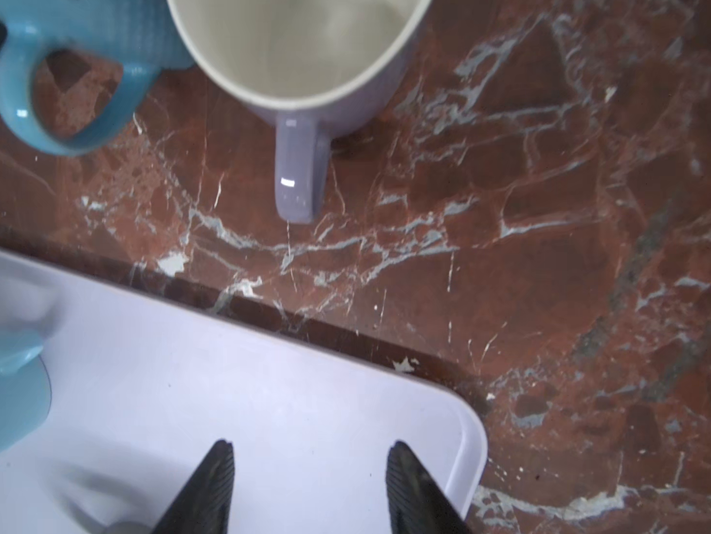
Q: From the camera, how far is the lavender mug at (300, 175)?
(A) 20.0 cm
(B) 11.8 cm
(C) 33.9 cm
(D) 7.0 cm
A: (B) 11.8 cm
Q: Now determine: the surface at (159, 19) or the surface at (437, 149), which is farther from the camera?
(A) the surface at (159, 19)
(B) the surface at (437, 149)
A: (B) the surface at (437, 149)
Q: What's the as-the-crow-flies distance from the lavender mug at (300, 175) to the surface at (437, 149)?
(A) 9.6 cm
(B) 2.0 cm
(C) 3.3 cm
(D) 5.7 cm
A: (A) 9.6 cm
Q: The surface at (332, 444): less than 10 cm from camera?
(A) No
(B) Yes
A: (A) No
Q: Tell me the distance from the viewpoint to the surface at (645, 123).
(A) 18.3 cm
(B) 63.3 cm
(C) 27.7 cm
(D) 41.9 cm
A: (A) 18.3 cm
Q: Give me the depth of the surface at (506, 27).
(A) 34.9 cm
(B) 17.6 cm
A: (B) 17.6 cm
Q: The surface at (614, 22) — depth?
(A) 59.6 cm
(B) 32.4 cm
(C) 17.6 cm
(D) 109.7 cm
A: (C) 17.6 cm
